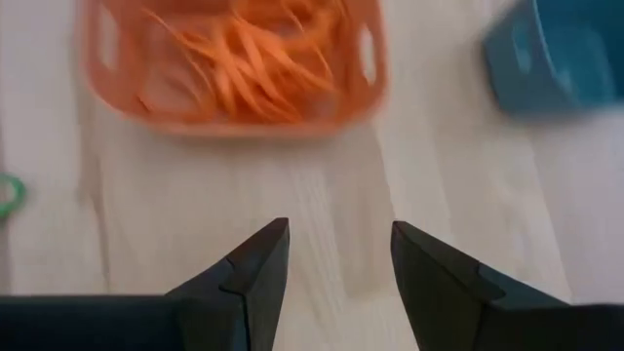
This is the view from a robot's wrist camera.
Seen from the hand camera, aiming at the dark teal basket at (542,59) calls for a shift up.
The Euclidean distance from the gripper fingertips to the orange basket at (122,35) is 0.171 metres.
The approach depth from the fingertips to the dark teal basket at (542,59) is about 0.134 metres.
The side-to-side move that centers the gripper on the dark teal basket at (542,59) is 0.146 metres right.
